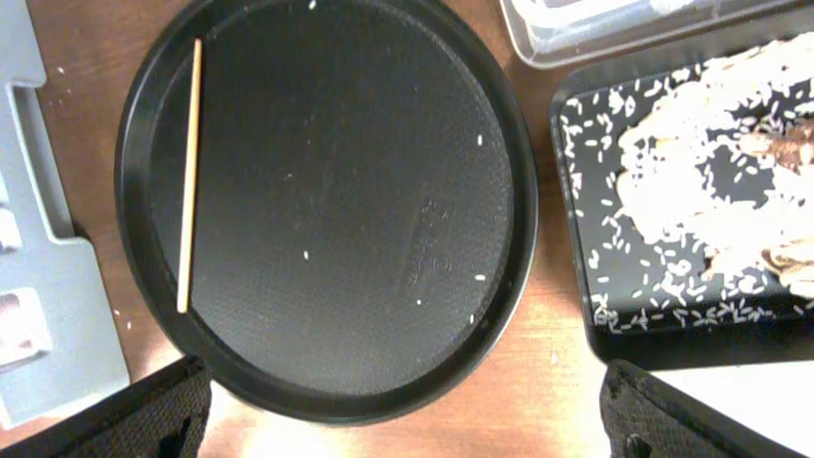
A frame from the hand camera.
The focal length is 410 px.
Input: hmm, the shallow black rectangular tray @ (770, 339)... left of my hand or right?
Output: Right.
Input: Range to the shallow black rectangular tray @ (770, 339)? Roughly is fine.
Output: 25 centimetres.
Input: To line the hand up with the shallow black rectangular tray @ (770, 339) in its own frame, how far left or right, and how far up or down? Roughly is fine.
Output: Right: 22 centimetres and down: 9 centimetres.
